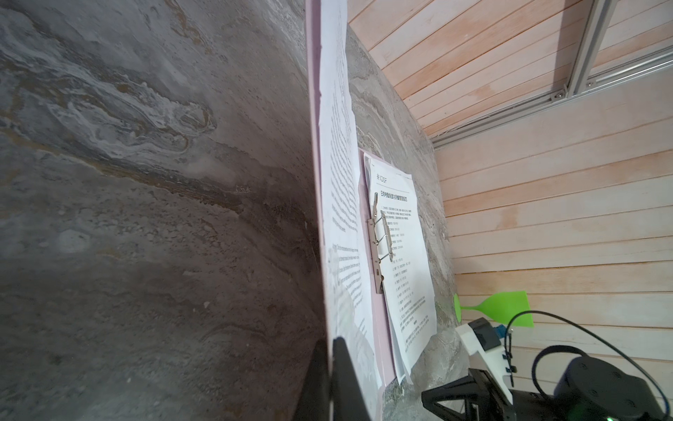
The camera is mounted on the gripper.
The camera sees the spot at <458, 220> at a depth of 822mm.
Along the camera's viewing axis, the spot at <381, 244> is 351mm out.
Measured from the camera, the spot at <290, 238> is 216mm away.
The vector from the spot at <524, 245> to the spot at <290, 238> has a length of 795mm.
